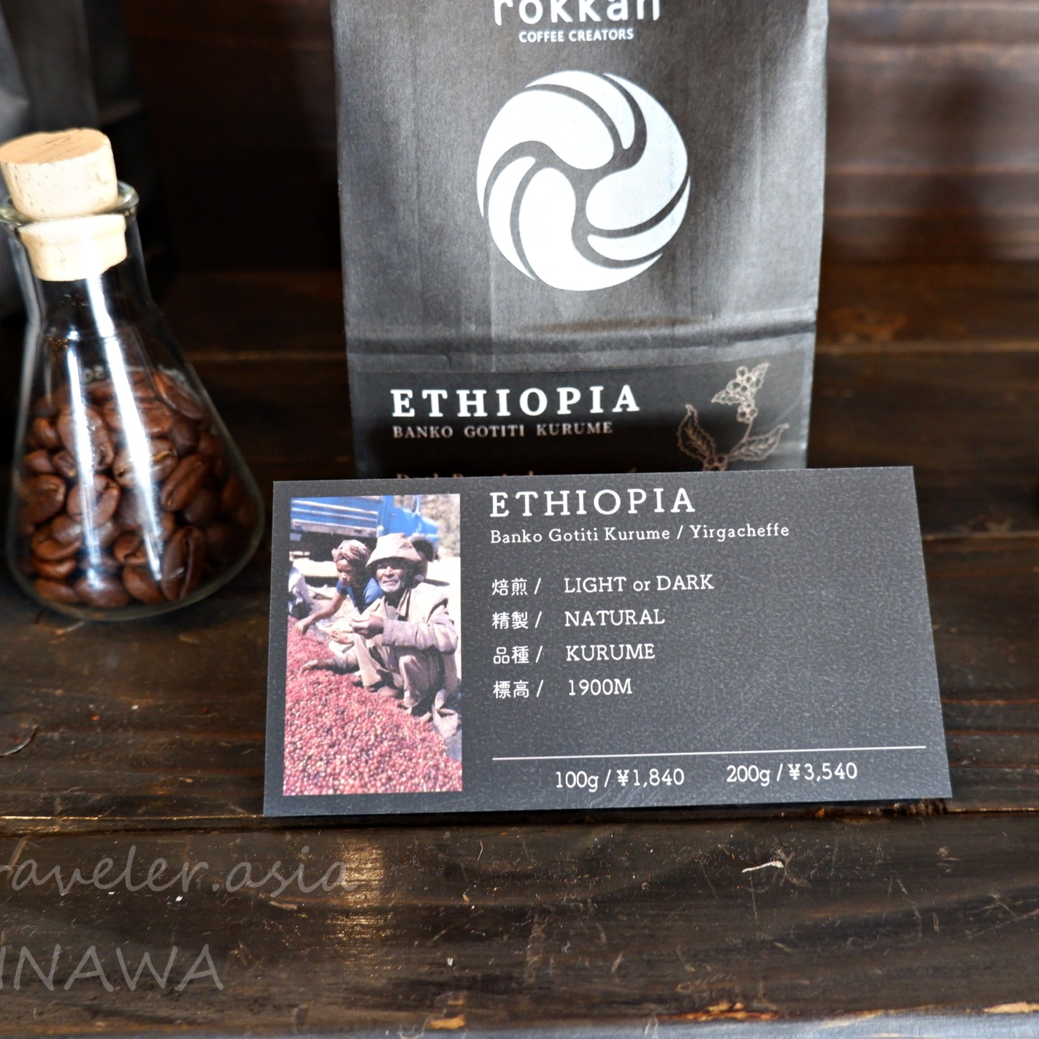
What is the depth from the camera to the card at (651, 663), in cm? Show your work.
Edge pixels: (271, 650), (932, 633)
True size parallel to the image plane ≈ 11.2 cm
Apparent size = √((932 − 271)² + (650 − 633)²) = 661 px
Focal length ≈ 1190 px
Depth = focal length × true size / apparent size = 1190 × 11.2 / 661 = 20.2 cm
